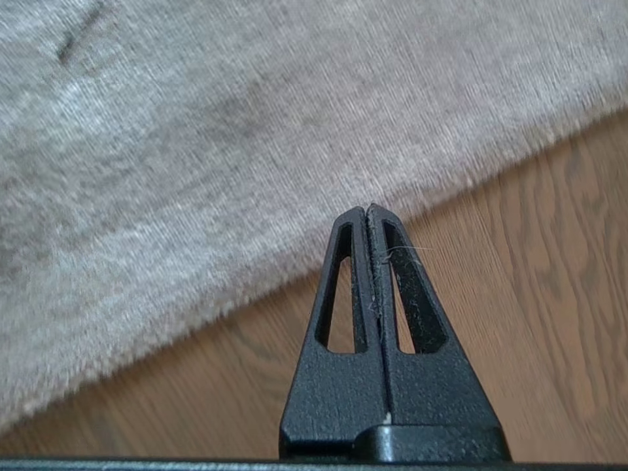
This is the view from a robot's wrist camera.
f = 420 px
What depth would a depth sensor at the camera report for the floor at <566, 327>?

~39.4 cm.

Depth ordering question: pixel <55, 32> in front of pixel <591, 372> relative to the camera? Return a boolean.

True

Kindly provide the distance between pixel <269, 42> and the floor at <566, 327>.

~37.5 cm.

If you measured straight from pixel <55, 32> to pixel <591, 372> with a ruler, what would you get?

~55.5 cm.

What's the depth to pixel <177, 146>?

~34.5 cm.

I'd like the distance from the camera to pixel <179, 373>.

~36.8 cm.

